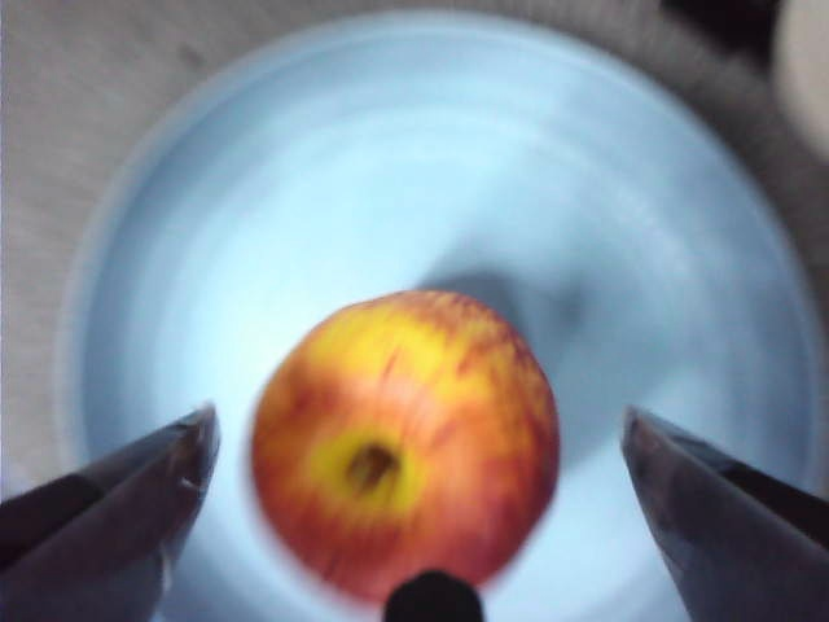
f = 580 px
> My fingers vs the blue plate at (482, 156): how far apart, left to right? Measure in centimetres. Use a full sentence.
Measured sideways from the fingers, the position of the blue plate at (482, 156) is 1.6 cm to the right.
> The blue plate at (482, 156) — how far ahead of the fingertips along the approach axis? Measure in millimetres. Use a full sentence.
Along the tool axis, the blue plate at (482, 156) sits beyond the tool tip by 53 mm.
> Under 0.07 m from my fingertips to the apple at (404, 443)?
yes
